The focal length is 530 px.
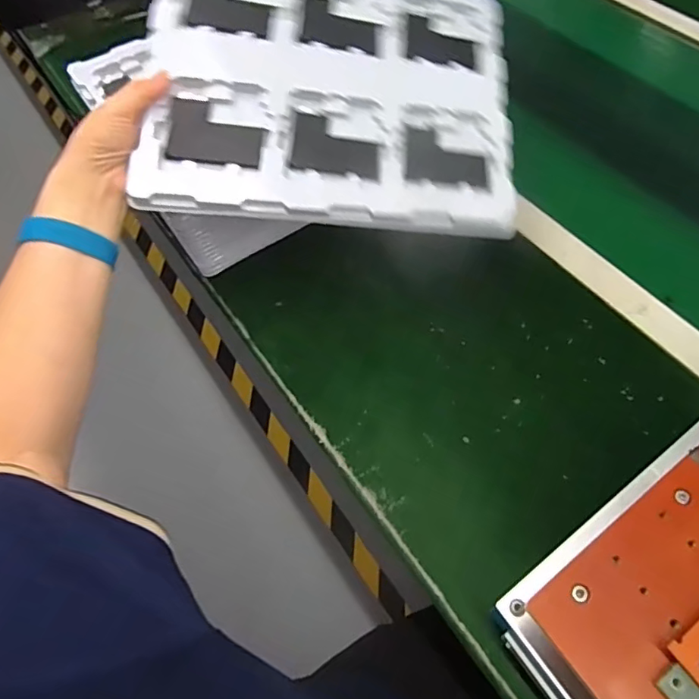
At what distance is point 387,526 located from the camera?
16.60 inches

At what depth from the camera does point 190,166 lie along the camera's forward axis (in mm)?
452

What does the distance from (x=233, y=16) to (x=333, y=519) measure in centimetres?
92.0

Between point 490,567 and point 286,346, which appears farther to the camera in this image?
point 286,346

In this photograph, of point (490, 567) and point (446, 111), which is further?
point (446, 111)

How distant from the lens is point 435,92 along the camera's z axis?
0.480 meters

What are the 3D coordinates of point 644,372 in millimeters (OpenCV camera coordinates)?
(267, 21, 451)

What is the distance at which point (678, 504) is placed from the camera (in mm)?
291

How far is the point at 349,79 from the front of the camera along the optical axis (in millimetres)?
482

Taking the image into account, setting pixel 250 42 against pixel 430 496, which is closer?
pixel 430 496

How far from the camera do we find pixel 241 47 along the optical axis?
0.487m

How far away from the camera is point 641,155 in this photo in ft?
2.056

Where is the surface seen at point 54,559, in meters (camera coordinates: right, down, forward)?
(-0.136, 0.098, 0.272)

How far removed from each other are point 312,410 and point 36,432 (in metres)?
0.200

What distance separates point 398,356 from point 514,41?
499 mm

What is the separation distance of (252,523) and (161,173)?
2.206 ft

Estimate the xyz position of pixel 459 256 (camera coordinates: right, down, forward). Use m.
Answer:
(0.116, -0.096, 0.538)

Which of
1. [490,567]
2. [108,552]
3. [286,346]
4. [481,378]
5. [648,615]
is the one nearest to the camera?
[648,615]

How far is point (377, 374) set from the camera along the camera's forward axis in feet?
1.610

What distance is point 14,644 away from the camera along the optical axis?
0.701 feet

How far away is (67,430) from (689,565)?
1.338 ft

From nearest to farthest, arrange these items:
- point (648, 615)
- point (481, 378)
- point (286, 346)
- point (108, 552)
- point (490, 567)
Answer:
point (648, 615) → point (108, 552) → point (490, 567) → point (481, 378) → point (286, 346)
